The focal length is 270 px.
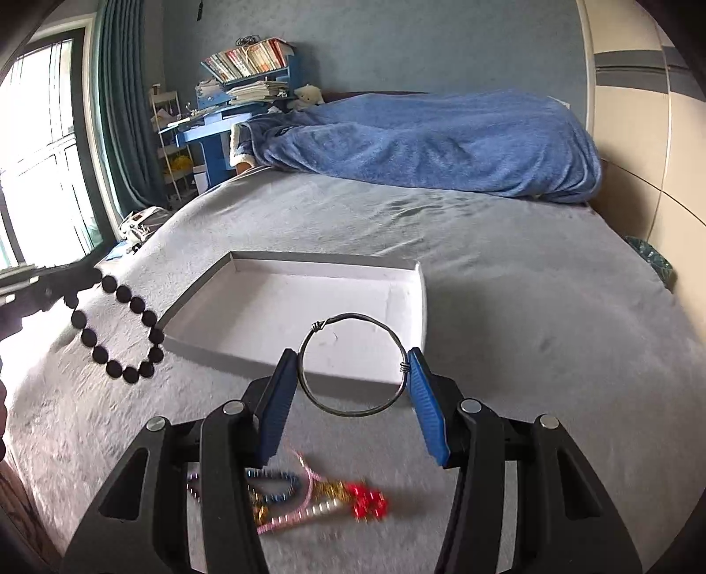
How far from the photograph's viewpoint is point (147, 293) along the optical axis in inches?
14.98

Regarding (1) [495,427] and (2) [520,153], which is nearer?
(1) [495,427]

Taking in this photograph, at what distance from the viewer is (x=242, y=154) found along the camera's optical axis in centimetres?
89.9

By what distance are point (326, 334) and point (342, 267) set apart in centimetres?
11.1

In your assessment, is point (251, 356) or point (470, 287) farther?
point (470, 287)

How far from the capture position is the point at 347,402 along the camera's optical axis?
0.228 meters

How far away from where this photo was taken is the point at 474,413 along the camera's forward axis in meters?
0.070

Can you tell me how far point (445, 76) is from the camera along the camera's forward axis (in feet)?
3.768

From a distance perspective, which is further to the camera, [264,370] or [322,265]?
[322,265]

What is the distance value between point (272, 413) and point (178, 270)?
0.472 meters

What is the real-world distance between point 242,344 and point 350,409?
0.476 feet

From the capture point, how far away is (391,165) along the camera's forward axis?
82.3 centimetres

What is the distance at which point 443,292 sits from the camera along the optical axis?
35.0 cm

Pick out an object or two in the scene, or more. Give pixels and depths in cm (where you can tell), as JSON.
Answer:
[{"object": "blue blanket", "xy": [441, 141], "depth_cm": 76.6}, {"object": "thin wire bangle", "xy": [353, 413]}, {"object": "blue bead ring", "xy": [273, 484]}]

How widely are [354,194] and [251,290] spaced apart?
1.432 feet

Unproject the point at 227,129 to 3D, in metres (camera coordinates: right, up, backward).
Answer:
(-0.688, 0.905, -1.231)

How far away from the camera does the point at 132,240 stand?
1.228 meters

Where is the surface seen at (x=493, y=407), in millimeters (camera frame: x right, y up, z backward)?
(131, -107, -207)
